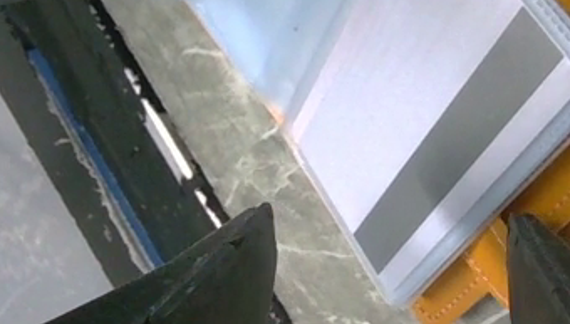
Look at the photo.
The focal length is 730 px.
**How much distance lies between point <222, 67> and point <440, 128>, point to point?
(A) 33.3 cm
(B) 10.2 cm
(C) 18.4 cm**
(B)

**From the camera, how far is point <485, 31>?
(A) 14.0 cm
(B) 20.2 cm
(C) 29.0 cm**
(A)

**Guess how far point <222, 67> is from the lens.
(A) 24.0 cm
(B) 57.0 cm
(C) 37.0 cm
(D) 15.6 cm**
(A)

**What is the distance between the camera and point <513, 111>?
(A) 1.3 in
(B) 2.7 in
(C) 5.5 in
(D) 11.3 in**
(C)

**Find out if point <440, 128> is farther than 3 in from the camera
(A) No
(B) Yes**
(B)

